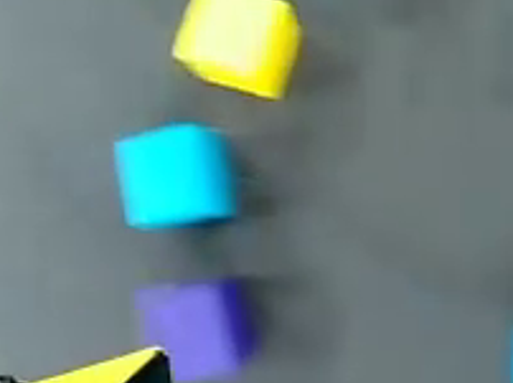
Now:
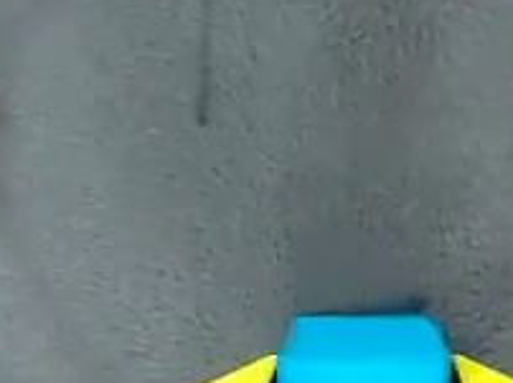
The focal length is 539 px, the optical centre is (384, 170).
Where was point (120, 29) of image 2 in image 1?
[453, 47]
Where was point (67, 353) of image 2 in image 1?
[377, 251]
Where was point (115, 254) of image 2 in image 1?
[434, 184]
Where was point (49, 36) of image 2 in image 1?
[398, 39]
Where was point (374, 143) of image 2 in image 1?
out of view
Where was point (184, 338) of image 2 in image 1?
[472, 242]
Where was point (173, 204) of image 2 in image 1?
[481, 157]
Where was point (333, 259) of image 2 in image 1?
out of view
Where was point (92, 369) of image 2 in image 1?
[396, 262]
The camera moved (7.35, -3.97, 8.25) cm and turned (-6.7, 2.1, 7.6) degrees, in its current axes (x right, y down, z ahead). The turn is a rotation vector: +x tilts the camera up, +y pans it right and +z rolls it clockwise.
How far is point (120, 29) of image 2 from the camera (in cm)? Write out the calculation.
In image 1: (453, 47)
Lens distortion: too large to triangulate
Estimated depth ≈ 11.3 cm
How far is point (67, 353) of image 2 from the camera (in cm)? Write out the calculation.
In image 1: (377, 251)
Lens distortion: too large to triangulate
Estimated depth ≈ 11.4 cm
